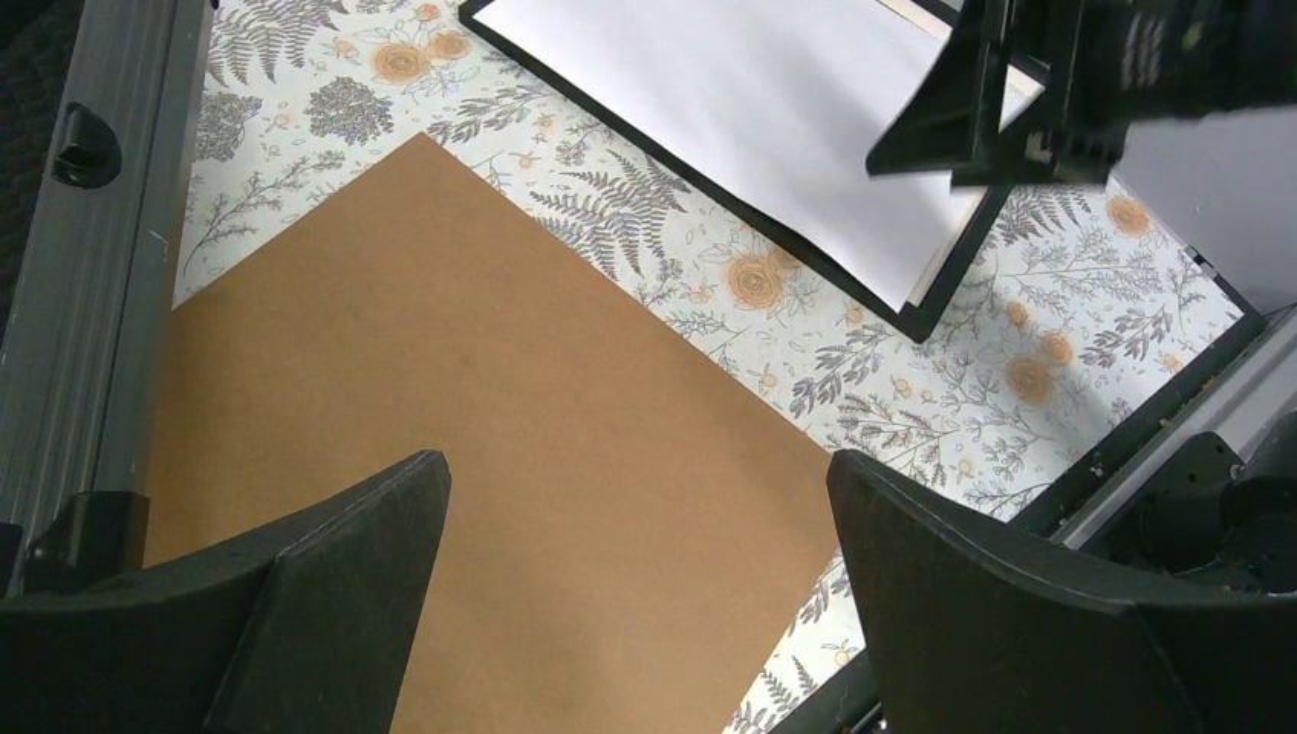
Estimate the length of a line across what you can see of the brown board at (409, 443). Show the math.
Actual size ≈ 39.9 cm
Edges: (208, 288), (739, 697)
Apparent size = √((739 − 208)² + (697 − 288)²) = 670 px
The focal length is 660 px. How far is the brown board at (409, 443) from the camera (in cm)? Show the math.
Depth = focal length × actual size ÷ apparent size = 660 × 39.9 ÷ 670 = 39.3 cm
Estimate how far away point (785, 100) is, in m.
0.551
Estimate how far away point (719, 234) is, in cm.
48.6
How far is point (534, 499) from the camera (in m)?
0.389
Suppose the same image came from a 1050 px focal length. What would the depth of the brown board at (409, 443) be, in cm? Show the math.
Depth = focal length × actual size ÷ apparent size = 1050 × 39.9 ÷ 670 = 62.5 cm
